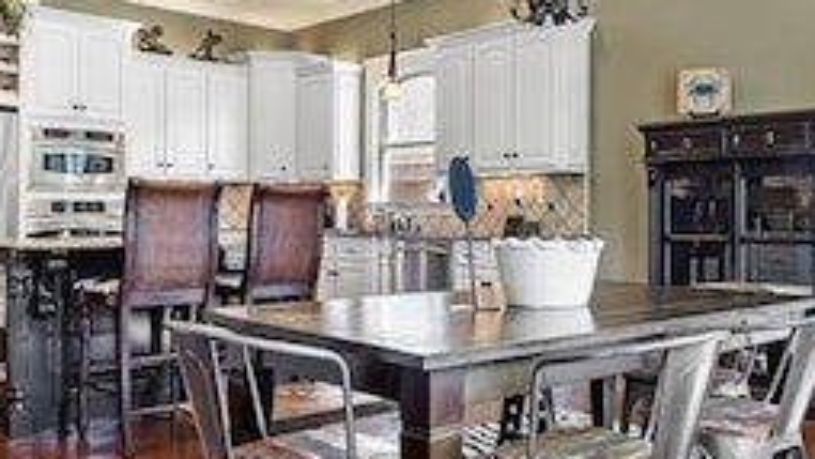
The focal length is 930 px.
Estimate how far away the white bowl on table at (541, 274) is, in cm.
298.4
